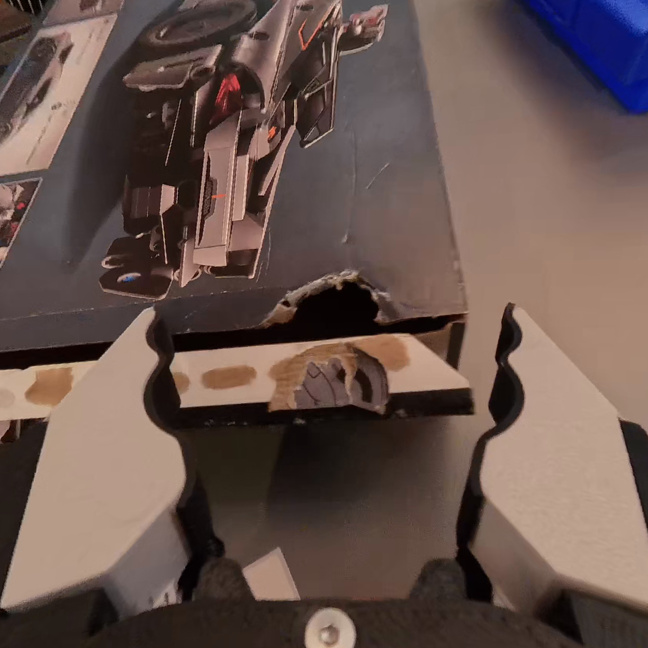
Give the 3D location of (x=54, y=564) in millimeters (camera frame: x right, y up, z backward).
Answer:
(-38, -34, -60)

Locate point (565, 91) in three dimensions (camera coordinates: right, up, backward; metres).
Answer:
(0.152, 0.145, -0.270)

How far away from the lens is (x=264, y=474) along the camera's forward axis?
0.19 metres

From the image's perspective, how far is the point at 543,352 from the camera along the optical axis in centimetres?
10.4

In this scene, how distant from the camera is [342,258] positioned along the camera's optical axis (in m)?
0.15

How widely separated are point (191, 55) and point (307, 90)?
0.290 ft

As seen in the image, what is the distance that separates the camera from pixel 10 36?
2.37 m

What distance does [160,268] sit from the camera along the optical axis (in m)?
0.17

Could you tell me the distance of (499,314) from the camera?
0.20 metres

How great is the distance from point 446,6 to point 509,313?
341mm

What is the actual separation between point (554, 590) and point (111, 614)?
62mm

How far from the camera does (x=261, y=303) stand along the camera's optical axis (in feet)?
0.49

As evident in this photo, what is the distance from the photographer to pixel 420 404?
0.399 feet

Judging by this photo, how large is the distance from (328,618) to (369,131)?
0.582 ft

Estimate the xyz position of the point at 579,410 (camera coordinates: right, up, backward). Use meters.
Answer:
(0.053, -0.018, -0.086)

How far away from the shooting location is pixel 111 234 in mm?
186
